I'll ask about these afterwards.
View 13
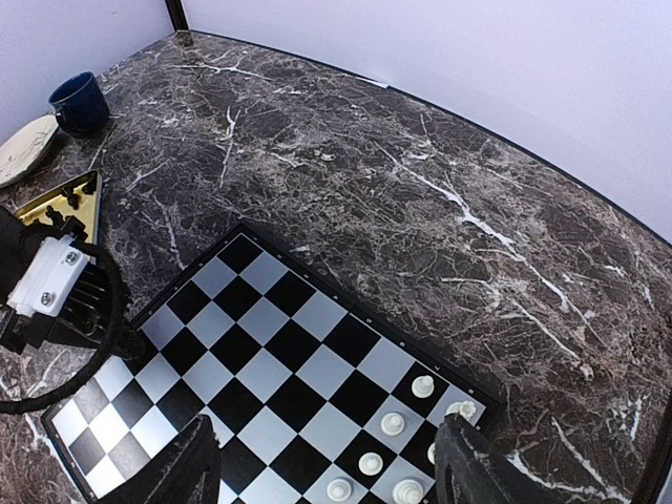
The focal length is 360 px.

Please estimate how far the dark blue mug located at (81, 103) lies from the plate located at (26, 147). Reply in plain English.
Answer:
In the real scene, the dark blue mug located at (81, 103) and the plate located at (26, 147) are separated by 19.4 centimetres, point to point.
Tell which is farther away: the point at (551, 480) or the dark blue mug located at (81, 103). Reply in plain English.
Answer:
Comparing the dark blue mug located at (81, 103) and the point at (551, 480), the more distant object is the dark blue mug located at (81, 103).
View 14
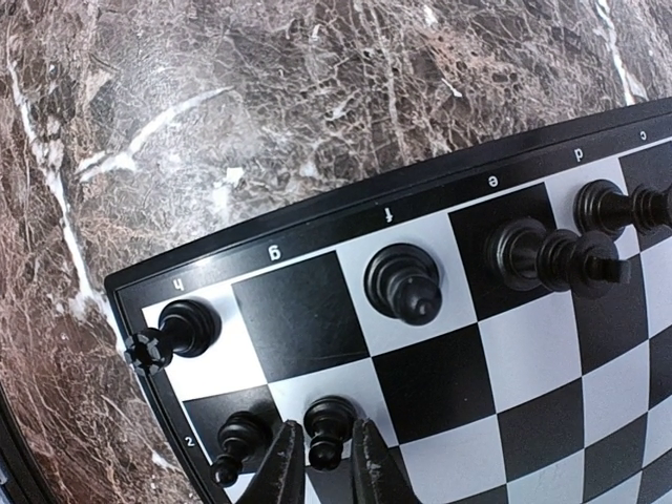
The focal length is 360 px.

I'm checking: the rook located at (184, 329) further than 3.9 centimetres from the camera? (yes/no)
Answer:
yes
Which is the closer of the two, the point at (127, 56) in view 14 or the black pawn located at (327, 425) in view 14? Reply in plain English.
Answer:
Between the black pawn located at (327, 425) in view 14 and the point at (127, 56) in view 14, the nearer to the camera turns out to be the black pawn located at (327, 425) in view 14.
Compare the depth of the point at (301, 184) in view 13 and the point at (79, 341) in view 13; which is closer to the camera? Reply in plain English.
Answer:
Between the point at (301, 184) in view 13 and the point at (79, 341) in view 13, the lens is nearest to the point at (79, 341) in view 13.
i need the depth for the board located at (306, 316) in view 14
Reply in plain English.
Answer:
Measured from the camera, the board located at (306, 316) in view 14 is 9.8 centimetres away.
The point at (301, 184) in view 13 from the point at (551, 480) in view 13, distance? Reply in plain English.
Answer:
The Euclidean distance from the point at (301, 184) in view 13 to the point at (551, 480) in view 13 measures 36.6 centimetres.
